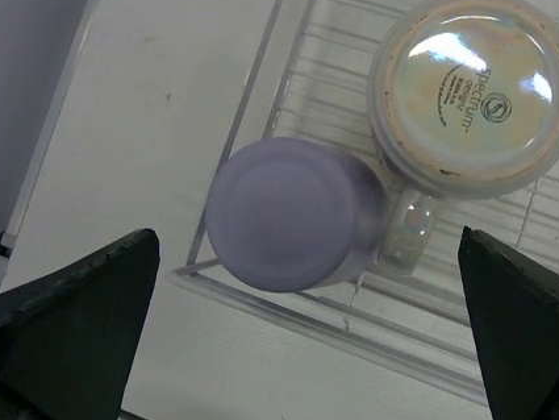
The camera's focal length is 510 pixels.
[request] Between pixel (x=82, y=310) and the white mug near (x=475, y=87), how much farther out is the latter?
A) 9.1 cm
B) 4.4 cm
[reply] A)
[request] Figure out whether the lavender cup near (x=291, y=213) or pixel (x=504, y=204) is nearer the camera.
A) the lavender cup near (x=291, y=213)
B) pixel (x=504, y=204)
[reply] A)
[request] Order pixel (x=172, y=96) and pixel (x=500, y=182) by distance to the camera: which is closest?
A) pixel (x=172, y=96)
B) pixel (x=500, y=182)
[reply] B)
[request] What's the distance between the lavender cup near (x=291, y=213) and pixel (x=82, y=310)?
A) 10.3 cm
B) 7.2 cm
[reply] A)
